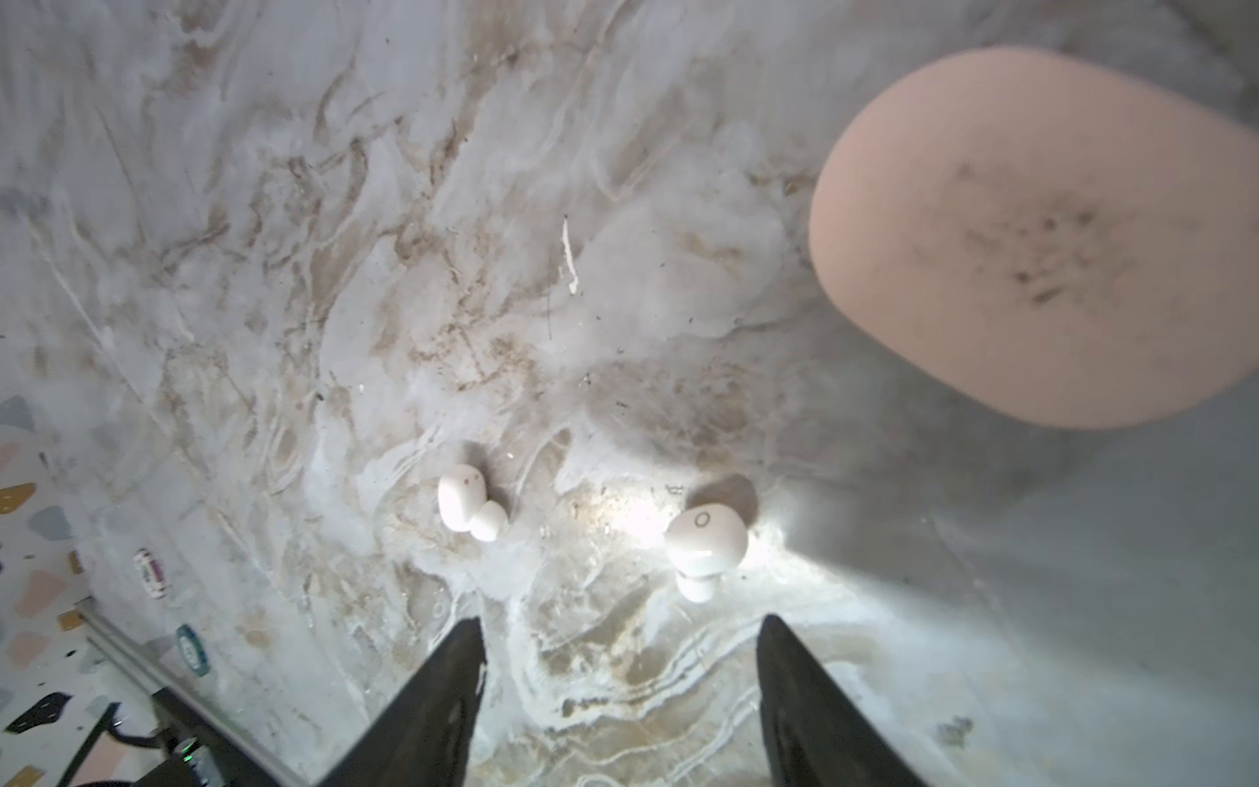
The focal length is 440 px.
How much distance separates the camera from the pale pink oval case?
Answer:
around 0.060 m
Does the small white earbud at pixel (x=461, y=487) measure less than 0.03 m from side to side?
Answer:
yes
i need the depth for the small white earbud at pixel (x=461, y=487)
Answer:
around 0.146 m
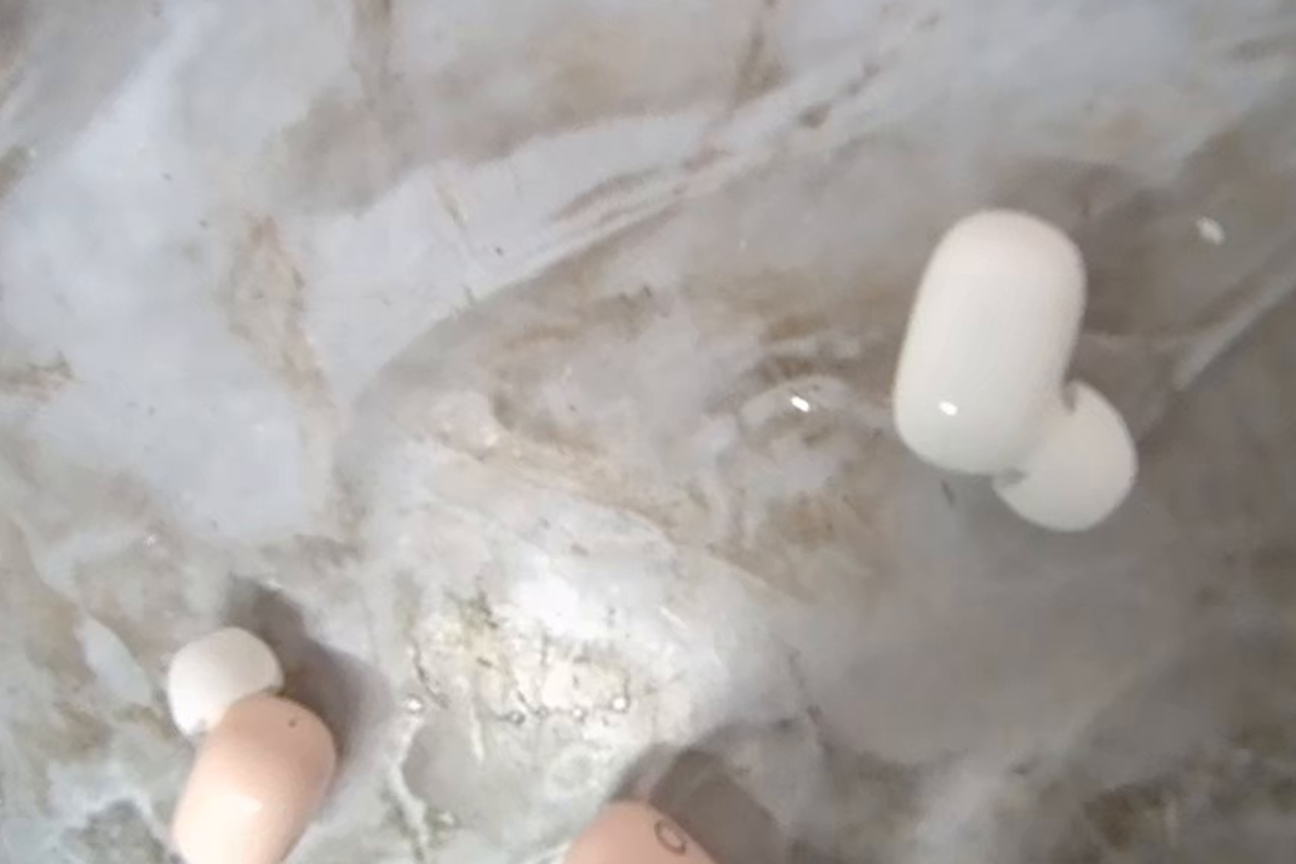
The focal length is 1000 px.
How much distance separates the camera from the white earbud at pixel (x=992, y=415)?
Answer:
around 0.085 m
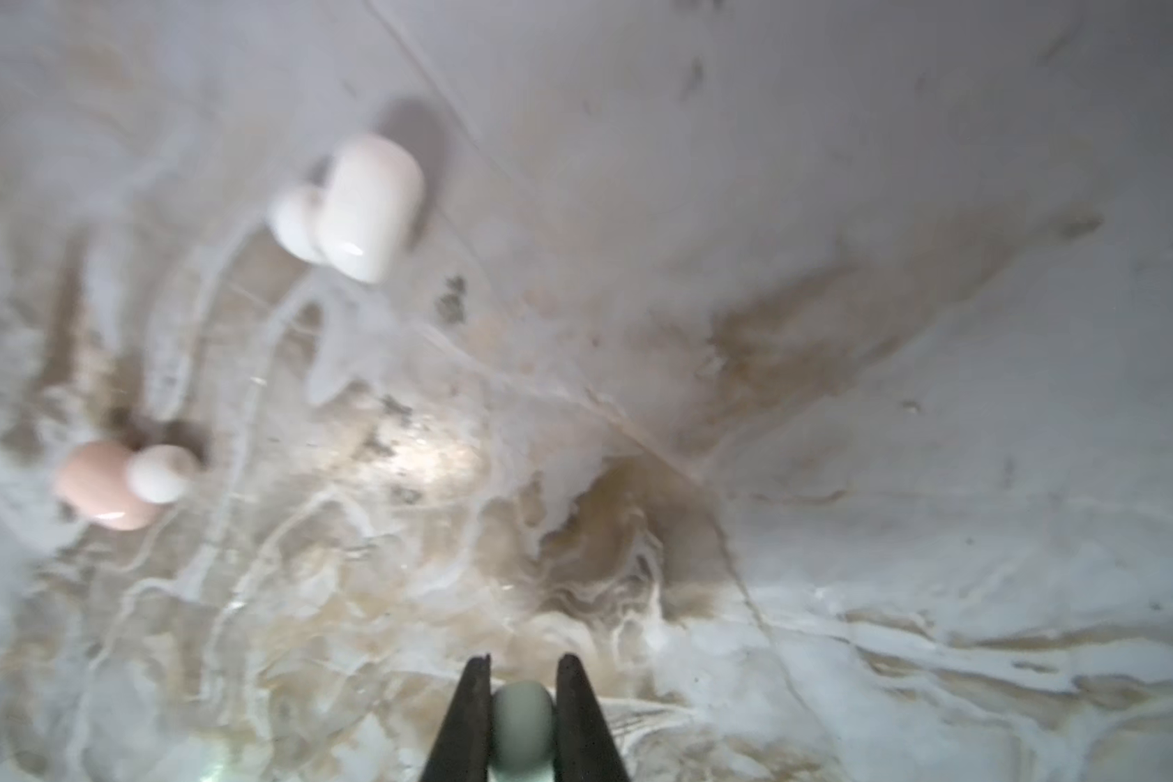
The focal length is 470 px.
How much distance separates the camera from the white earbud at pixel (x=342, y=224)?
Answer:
around 0.075 m
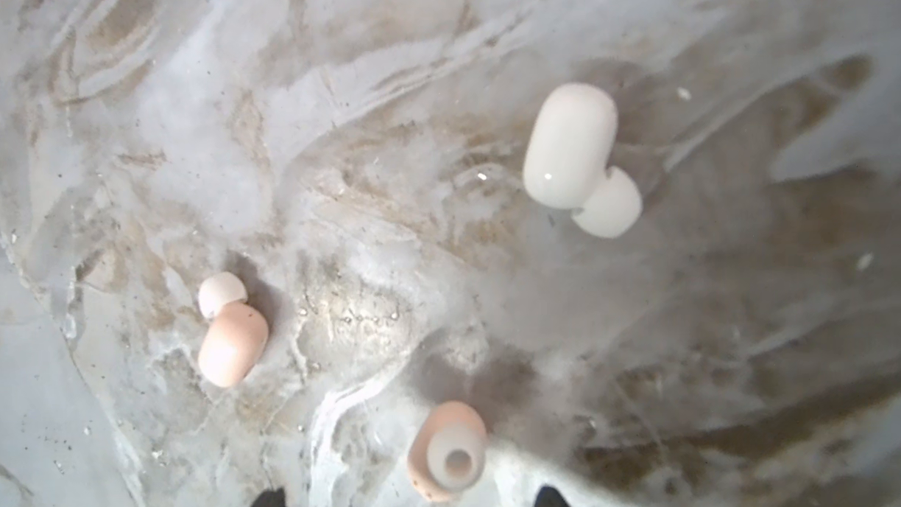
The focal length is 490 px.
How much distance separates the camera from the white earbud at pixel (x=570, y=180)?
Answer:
around 0.089 m
